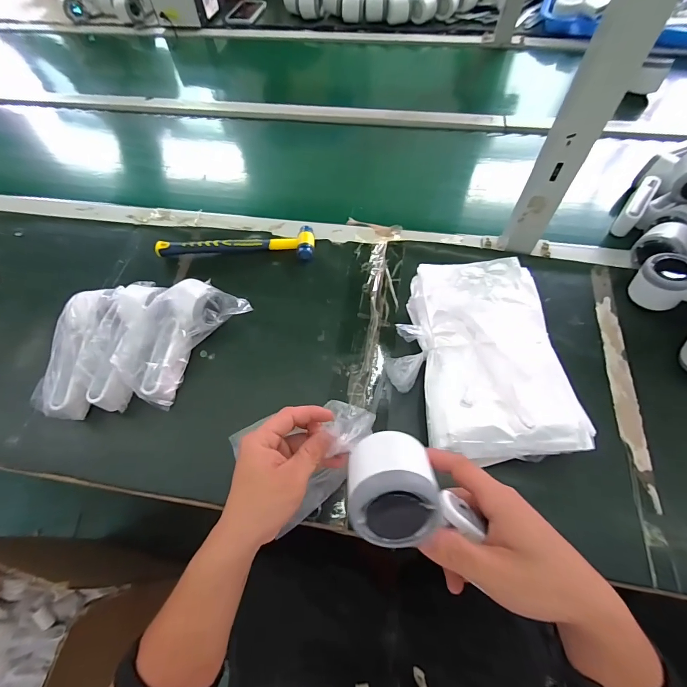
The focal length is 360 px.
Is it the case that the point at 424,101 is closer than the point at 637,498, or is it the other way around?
the point at 637,498

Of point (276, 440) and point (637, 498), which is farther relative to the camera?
point (637, 498)

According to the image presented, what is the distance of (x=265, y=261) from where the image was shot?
554 millimetres

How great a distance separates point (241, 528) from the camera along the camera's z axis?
11.44 inches

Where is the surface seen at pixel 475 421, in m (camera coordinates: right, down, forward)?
(0.138, 0.081, 0.381)

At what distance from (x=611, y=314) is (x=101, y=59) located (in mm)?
1818

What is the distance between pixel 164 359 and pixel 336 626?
1.365 ft

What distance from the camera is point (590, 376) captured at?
46.0 cm

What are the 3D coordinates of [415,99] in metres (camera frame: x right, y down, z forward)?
(0.417, -1.419, 2.112)

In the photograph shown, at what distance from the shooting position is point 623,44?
322mm

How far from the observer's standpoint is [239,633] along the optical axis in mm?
498

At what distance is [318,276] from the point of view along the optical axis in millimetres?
545

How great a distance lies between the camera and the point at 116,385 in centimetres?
42.9

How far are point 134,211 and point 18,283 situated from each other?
0.210 metres

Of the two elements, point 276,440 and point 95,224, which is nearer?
point 276,440

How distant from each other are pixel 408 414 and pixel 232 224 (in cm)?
42.8

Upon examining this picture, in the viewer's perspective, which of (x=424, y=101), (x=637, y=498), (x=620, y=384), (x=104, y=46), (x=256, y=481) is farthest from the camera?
(x=424, y=101)

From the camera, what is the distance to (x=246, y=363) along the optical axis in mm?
494

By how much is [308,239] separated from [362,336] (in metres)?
0.182

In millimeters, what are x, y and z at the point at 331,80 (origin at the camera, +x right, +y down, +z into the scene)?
(-69, -1548, 2136)

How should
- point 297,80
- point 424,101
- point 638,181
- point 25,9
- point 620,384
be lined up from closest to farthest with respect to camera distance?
point 620,384 → point 638,181 → point 25,9 → point 297,80 → point 424,101

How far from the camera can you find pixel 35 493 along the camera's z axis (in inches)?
43.90

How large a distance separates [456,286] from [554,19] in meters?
0.897
